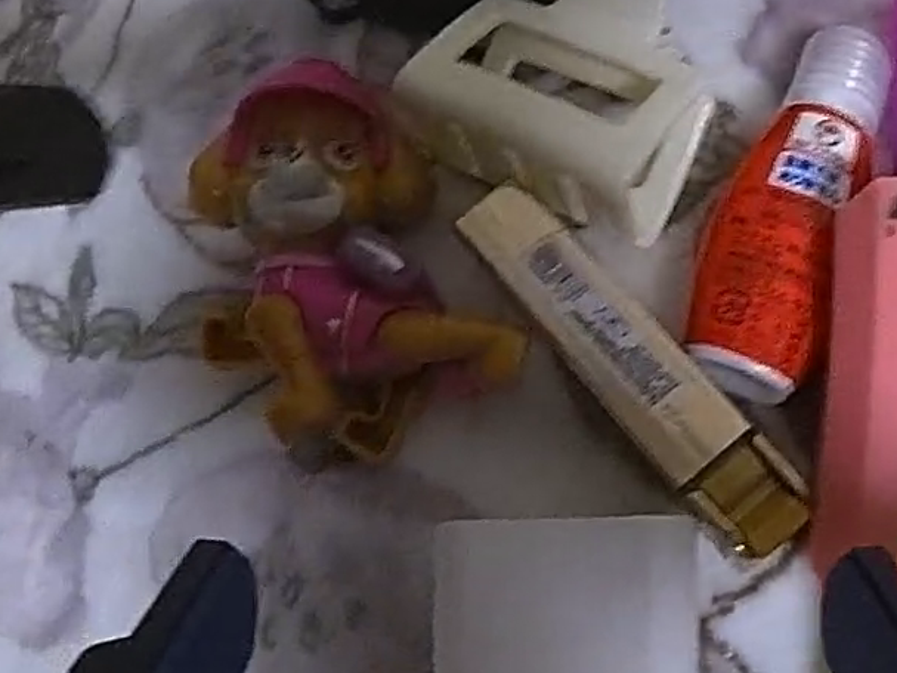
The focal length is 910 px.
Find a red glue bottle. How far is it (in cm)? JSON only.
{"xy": [789, 235], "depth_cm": 15.1}
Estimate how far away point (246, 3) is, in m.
0.225
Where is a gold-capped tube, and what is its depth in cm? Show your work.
Position in the image: (634, 369)
Edges: (599, 406), (671, 336)
Apparent size = √((671 - 599)² + (406 - 336)²) = 100 px
Real size ≈ 1.7 cm
Depth = focal length · real size / apparent size = 910 · 1.7 / 100 = 15.5 cm
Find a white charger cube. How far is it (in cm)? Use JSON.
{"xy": [563, 650], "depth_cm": 13.1}
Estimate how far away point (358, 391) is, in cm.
16.8
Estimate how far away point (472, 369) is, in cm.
16.1
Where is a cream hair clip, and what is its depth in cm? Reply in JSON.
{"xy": [553, 88], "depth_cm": 16.7}
